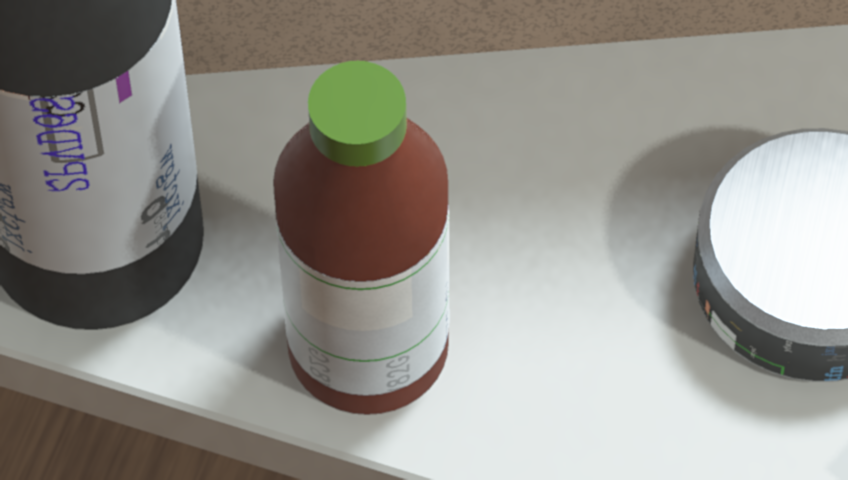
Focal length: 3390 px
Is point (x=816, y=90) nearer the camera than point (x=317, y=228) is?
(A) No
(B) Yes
A
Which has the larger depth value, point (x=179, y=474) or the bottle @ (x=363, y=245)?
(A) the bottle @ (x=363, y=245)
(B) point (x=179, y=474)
B
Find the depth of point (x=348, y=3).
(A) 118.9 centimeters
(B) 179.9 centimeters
A
